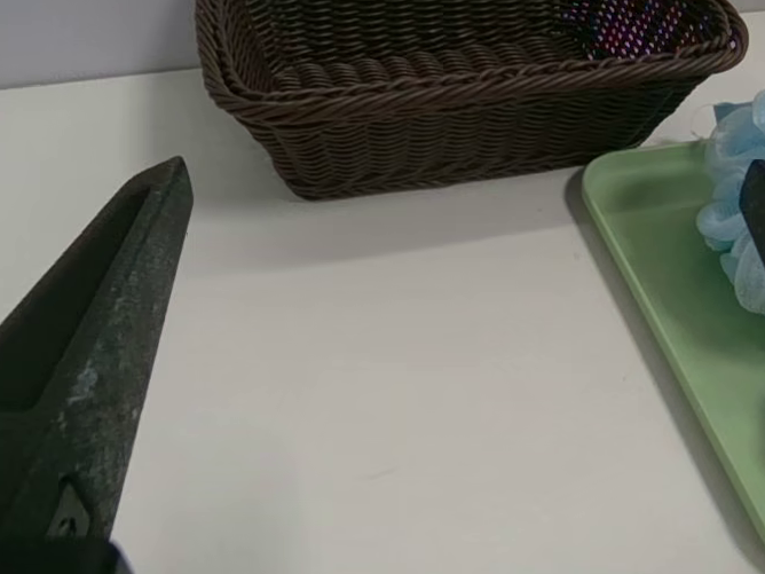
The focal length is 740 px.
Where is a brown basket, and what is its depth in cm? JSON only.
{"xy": [459, 42], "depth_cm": 55.3}
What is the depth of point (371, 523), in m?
0.311
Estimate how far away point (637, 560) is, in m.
0.298
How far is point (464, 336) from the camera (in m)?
0.378
